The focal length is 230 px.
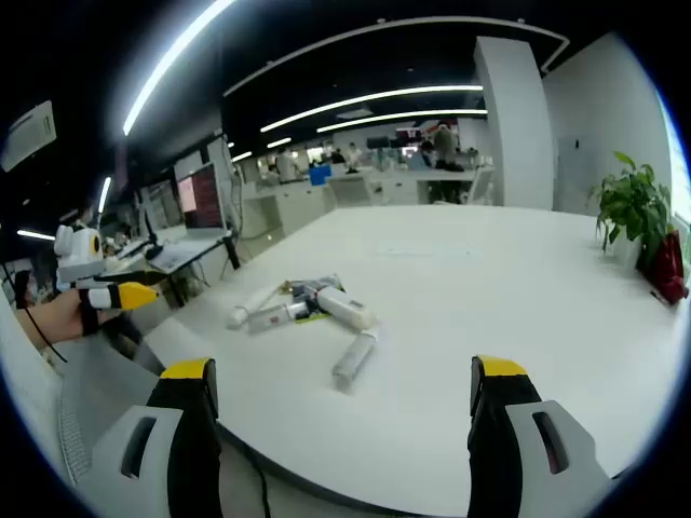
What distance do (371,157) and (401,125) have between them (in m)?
1.24

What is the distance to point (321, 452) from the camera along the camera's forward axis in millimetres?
193

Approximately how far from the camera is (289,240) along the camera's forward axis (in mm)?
940

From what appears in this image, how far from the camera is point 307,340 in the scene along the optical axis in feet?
1.26

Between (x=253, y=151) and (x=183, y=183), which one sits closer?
(x=183, y=183)

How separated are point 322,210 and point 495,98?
260.8cm

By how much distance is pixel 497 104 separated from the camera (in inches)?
66.53

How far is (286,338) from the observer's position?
0.40 metres

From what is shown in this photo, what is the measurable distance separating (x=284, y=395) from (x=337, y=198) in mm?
2097

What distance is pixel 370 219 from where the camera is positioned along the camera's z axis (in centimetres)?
102.2

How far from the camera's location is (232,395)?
280 millimetres

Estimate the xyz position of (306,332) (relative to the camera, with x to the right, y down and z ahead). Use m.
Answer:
(-0.066, 0.134, 0.403)

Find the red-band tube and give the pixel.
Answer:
(343, 308)

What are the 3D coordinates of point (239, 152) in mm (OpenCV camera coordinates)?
(-2563, -2673, 4838)

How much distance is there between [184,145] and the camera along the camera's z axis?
0.53 metres

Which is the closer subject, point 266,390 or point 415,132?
point 266,390

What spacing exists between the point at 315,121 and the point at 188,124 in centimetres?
563.3

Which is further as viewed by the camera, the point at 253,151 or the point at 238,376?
the point at 253,151
